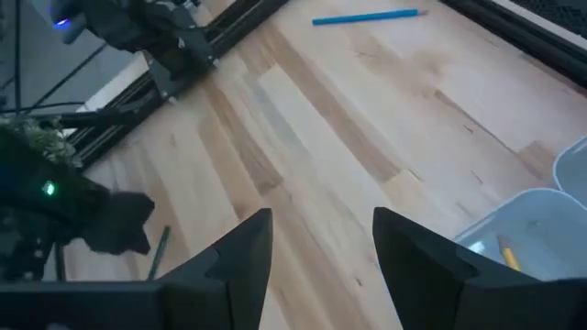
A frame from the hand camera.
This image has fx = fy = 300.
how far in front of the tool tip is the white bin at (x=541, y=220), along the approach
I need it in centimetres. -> 12.7 centimetres in the pointing direction.
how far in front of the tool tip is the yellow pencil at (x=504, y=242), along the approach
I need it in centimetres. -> 14.4 centimetres in the pointing direction.
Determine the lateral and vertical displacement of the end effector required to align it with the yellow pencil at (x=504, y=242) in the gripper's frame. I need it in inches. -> It's 7.5 inches right and 4.4 inches down in the gripper's frame.
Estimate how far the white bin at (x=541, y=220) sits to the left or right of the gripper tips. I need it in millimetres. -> My estimate is 203 millimetres right.
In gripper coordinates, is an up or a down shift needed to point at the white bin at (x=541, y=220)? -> To aim directly at the white bin at (x=541, y=220), the end effector must shift, in its own frame, down.
